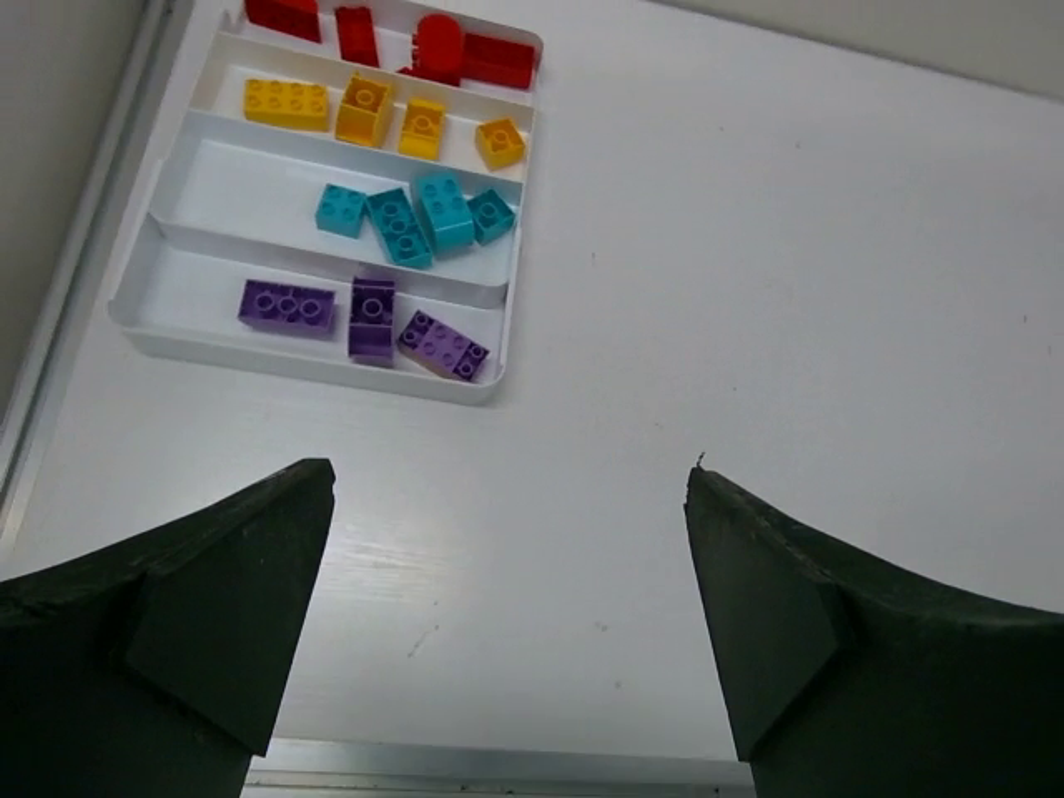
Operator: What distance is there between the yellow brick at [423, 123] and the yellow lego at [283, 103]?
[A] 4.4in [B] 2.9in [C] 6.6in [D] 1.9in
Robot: [A]
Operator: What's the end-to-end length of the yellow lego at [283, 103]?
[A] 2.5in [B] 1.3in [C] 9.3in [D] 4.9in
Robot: [A]
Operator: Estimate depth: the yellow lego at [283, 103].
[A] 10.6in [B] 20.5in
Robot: [B]
